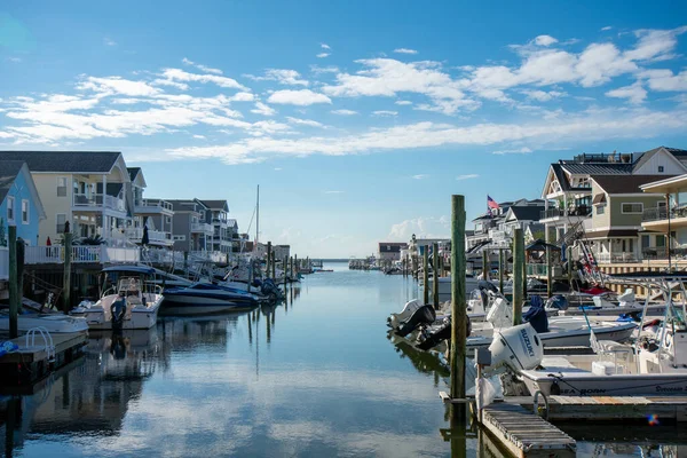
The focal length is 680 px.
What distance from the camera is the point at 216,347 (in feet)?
97.3

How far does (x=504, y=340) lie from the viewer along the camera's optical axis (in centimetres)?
1702

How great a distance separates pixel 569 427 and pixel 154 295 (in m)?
28.0

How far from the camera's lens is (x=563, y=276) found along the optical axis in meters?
54.2

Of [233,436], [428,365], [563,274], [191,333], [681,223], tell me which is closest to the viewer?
[233,436]

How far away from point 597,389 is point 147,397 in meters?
12.0

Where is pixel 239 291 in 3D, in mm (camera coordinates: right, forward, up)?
(-7872, 51469, -4740)

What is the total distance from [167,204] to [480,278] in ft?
108

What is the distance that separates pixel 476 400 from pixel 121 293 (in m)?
26.2

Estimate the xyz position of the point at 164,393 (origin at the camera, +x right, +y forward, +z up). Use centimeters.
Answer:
(-521, 1970, -478)

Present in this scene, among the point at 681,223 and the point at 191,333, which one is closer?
the point at 191,333

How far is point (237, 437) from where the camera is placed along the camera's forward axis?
1523 centimetres

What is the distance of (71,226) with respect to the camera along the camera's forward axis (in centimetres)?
4803

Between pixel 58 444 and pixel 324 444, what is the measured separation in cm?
571

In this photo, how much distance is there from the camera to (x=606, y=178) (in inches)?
2224

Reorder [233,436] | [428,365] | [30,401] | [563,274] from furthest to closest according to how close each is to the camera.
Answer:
[563,274]
[428,365]
[30,401]
[233,436]

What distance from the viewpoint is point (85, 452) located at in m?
14.1

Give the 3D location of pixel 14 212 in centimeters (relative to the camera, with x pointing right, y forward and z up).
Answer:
(-1746, 3594, 88)

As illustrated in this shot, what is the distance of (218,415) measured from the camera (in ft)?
56.2

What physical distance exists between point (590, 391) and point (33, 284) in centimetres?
2814

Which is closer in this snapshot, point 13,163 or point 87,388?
point 87,388

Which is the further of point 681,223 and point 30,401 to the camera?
point 681,223

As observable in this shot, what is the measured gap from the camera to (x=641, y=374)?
16078 millimetres
